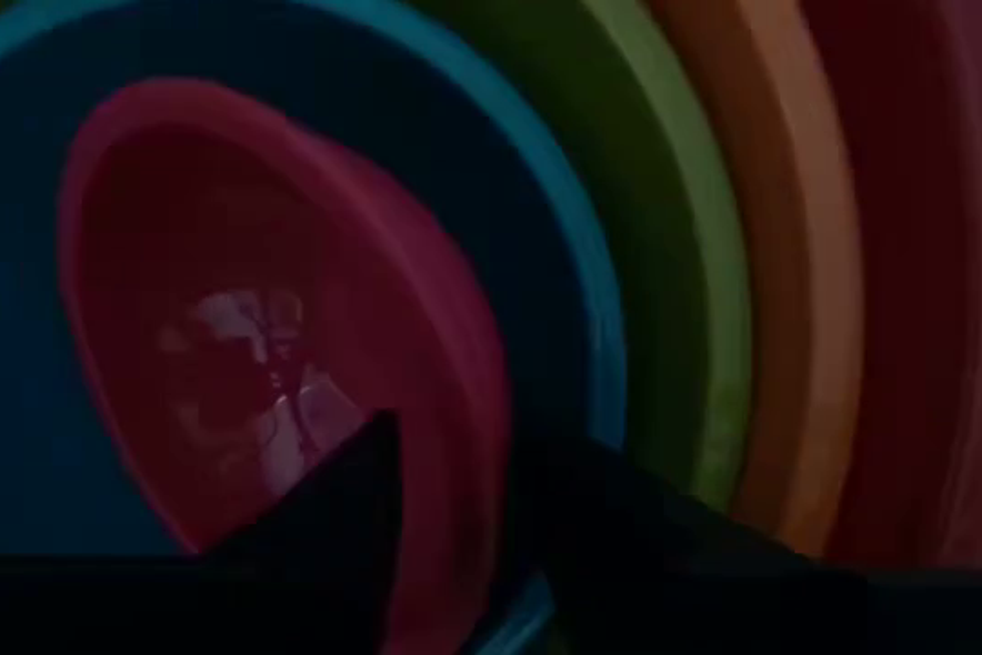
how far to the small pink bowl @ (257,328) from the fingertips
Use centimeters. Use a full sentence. Distance from the claw tips to the small pink bowl @ (257,328) is estimated at 4.7 cm.
